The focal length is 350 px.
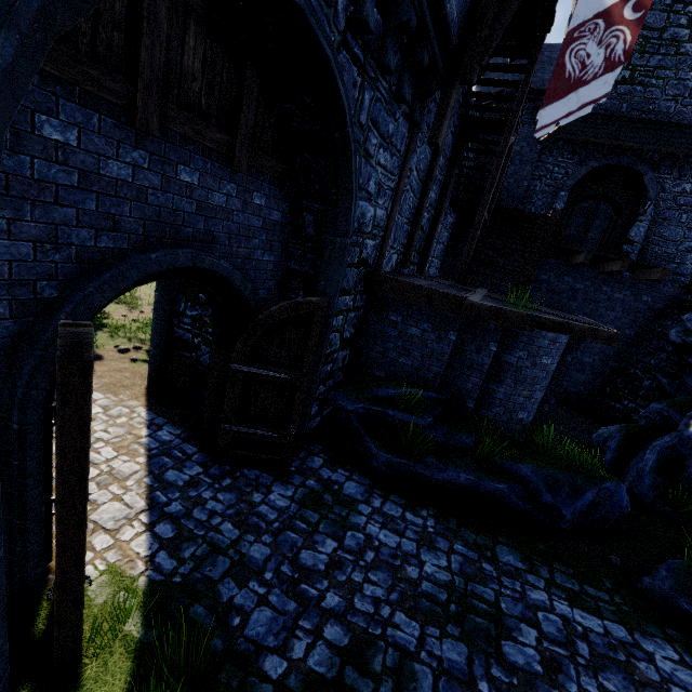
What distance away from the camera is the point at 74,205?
10.5 feet

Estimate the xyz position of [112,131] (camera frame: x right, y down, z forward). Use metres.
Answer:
(-2.21, -2.03, 3.28)

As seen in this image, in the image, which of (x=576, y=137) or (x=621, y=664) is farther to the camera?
(x=576, y=137)

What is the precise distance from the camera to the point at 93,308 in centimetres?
341

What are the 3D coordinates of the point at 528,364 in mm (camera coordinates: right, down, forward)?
(4344, 451, 8250)

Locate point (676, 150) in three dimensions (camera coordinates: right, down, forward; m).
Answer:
(12.26, -7.24, 12.84)

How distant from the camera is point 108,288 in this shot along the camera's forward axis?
3.47 meters

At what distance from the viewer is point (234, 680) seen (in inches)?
140

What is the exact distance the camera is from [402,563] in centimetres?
521

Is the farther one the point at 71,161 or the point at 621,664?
the point at 621,664

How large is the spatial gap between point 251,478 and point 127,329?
8.22 meters

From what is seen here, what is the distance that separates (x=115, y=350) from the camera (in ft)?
32.6

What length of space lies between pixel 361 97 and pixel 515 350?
6.17m

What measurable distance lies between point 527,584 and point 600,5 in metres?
9.50

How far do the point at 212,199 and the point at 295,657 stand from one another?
555 centimetres

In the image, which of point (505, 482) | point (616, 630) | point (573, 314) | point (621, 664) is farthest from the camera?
point (573, 314)

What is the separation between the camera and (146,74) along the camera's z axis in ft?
10.6

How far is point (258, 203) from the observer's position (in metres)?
5.41

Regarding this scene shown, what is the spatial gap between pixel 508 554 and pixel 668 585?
226cm

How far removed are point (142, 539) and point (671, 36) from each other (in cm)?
2228

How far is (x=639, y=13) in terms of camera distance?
5719mm

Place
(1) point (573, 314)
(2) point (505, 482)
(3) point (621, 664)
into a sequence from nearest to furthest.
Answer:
(3) point (621, 664), (2) point (505, 482), (1) point (573, 314)

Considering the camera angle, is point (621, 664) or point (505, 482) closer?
point (621, 664)
